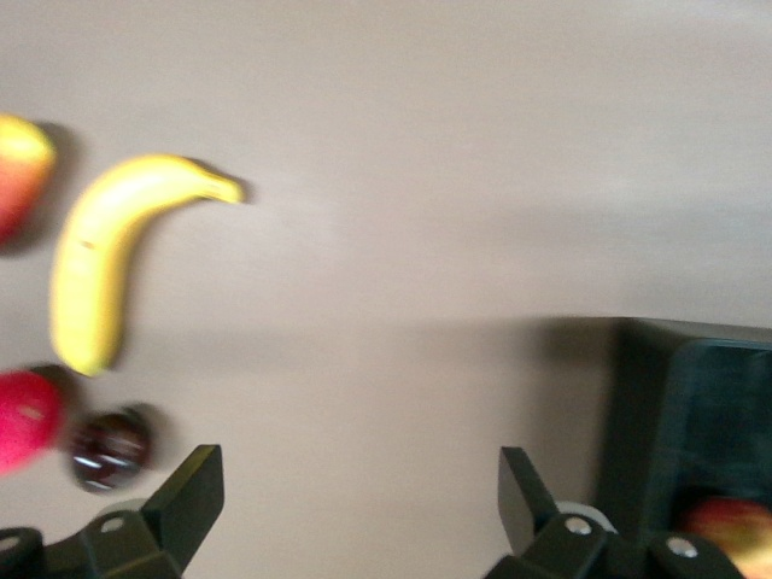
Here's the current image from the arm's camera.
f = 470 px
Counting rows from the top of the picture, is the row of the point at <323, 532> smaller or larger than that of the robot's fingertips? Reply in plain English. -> The row number is larger for the point at <323, 532>.
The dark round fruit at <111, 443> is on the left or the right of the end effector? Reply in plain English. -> That's left.
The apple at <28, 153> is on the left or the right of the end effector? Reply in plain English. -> That's left.
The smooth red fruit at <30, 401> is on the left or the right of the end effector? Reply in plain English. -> That's left.
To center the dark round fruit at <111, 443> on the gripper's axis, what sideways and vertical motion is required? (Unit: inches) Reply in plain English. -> Aligning the claw with the dark round fruit at <111, 443> in the gripper frame takes 7.6 inches to the left and 2.4 inches down.
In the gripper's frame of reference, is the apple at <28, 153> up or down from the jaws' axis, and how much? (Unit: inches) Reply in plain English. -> The up/down move of the end effector in its own frame that lines it up with the apple at <28, 153> is 5.7 inches up.
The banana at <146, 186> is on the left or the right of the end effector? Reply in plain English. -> That's left.
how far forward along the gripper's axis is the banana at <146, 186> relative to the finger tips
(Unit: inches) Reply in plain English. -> Roughly 6.6 inches.
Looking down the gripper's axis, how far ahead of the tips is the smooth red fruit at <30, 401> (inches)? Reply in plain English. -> 6.9 inches along the approach axis.
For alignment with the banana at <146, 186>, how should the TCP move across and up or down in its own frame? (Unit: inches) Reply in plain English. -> To line the gripper up with the banana at <146, 186> in its own frame, it should move 6.2 inches to the left and 4.8 inches up.
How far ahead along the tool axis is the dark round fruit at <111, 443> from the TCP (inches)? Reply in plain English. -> Roughly 6.6 inches.
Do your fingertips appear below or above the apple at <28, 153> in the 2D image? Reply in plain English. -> The fingertips appear below the apple at <28, 153> in the 2D image.
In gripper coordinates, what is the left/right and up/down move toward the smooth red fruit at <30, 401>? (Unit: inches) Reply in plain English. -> It's 10.0 inches to the left and 1.2 inches down in the gripper's frame.
